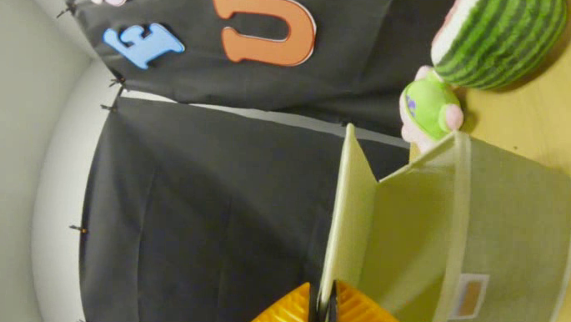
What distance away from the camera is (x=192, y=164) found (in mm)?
1045

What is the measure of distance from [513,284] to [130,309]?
1400mm

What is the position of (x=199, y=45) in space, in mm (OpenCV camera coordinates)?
(-274, -404, 723)

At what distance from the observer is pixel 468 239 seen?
0.132 metres

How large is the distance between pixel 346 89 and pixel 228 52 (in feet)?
1.248

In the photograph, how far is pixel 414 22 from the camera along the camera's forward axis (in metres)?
0.477

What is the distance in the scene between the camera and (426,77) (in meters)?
0.440

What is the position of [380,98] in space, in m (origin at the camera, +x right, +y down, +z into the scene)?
(0.287, -0.226, 0.771)

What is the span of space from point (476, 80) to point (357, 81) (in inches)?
17.74

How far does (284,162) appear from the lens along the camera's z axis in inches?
39.65

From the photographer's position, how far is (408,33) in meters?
0.514

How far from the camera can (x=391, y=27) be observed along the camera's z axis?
512 mm

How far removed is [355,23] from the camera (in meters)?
0.536

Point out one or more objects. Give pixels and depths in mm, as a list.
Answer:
- storage box (504, 259): 127 mm

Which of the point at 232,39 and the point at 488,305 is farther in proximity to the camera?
the point at 232,39

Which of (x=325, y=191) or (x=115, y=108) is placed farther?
(x=115, y=108)

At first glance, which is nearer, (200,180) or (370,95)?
(370,95)

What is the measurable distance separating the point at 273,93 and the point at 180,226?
2.268 feet
